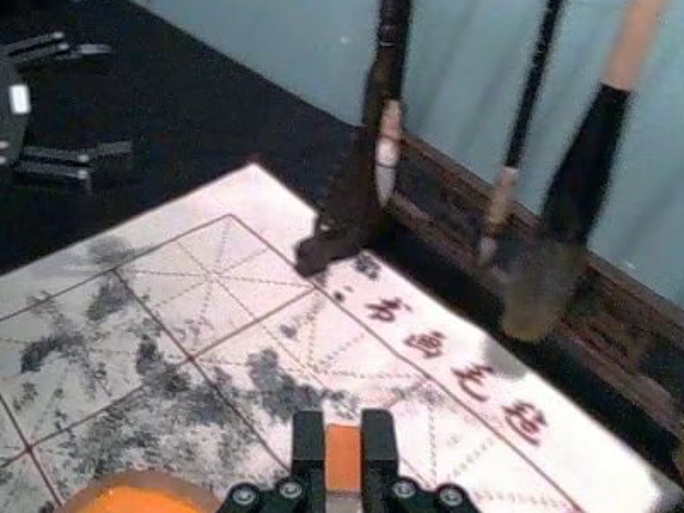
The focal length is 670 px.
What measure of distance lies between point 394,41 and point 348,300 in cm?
16.8

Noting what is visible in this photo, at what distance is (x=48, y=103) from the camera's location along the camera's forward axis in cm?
61.3

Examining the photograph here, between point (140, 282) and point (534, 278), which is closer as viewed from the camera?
point (534, 278)

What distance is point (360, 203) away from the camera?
0.446 metres

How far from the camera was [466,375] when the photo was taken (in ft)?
1.303

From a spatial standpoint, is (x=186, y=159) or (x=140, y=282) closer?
(x=140, y=282)

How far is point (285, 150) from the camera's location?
1.869ft

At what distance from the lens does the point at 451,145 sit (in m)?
0.529

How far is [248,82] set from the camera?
0.661m

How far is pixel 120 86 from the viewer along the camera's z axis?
64.5 cm

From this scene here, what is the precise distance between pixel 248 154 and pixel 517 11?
0.799 feet

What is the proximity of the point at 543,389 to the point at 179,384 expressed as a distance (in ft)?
0.681

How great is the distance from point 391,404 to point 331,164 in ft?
0.787

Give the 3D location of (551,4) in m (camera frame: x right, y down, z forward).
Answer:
(0.085, -0.103, 0.271)

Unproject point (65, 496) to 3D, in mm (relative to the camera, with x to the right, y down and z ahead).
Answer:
(-137, 119, 332)

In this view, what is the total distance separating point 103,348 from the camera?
40.2cm

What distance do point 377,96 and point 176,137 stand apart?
0.830 ft

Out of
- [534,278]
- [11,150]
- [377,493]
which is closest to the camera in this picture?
[377,493]

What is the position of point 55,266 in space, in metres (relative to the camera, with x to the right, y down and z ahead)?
(-0.196, 0.007, 0.450)

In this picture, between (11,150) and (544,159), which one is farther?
(544,159)

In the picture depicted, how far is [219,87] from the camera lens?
0.650m

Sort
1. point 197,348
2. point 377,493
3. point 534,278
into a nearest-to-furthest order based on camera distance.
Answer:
point 377,493, point 534,278, point 197,348

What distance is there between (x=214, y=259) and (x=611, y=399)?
0.264 meters
